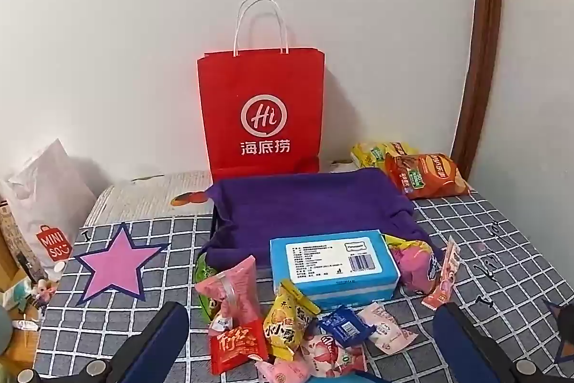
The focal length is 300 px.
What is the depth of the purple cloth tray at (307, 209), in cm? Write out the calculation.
Real span: about 35.2 cm
Edge pixels: (212, 223), (414, 214)
Span in the image = sqrt((414 - 212)^2 + (223 - 214)^2) = 202 px
Distance from the camera = focal length * real span / span in the image = 300 * 35.2 / 202 = 52.3 cm
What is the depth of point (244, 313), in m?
0.327
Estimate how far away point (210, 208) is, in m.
0.542
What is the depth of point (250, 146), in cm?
55.0
